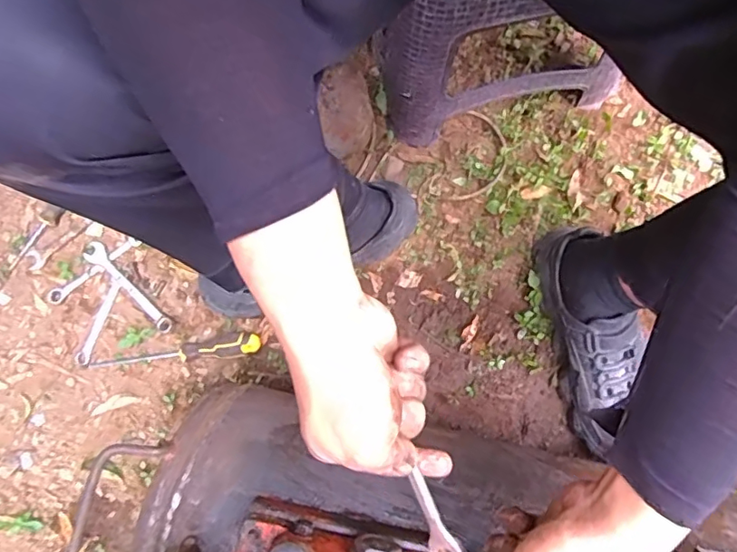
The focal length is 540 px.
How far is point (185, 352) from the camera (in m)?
0.727
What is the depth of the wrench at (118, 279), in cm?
77.2
